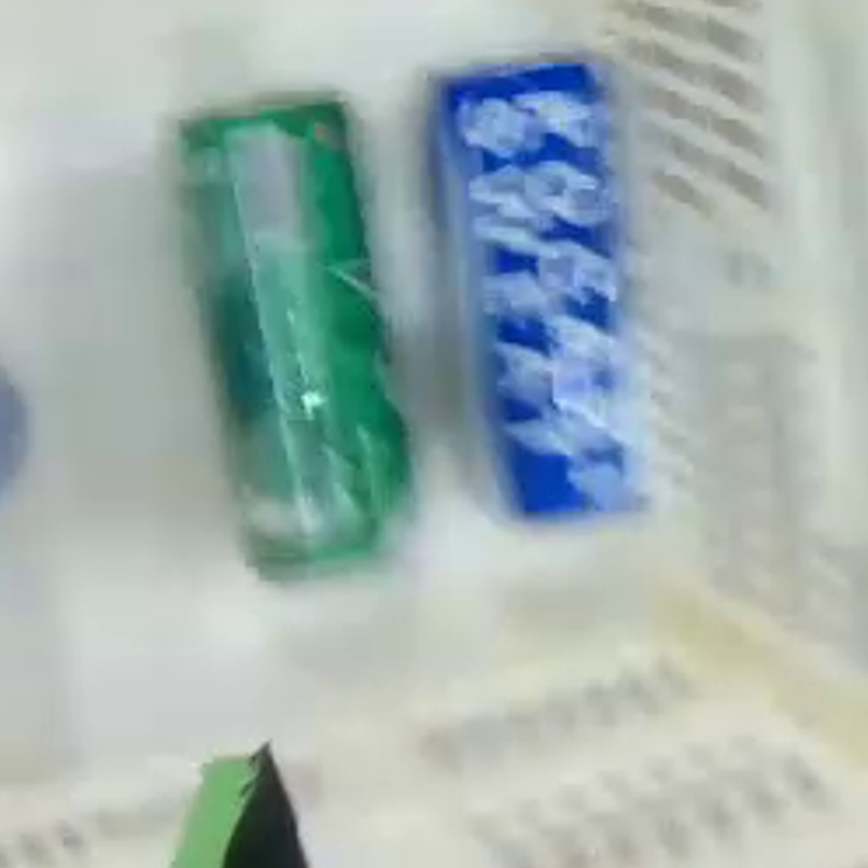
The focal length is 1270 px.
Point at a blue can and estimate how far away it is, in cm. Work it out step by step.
Location: (533, 288)
Edge pixels: (516, 64), (556, 520)
Apparent size = sqrt((556 - 516)^2 + (520 - 64)^2) = 458 px
Real size ≈ 12.6 cm
Distance = focal length * real size / apparent size = 1270 * 12.6 / 458 = 34.9 cm
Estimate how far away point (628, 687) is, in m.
0.36
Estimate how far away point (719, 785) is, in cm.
28.1
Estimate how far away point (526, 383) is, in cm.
34.6
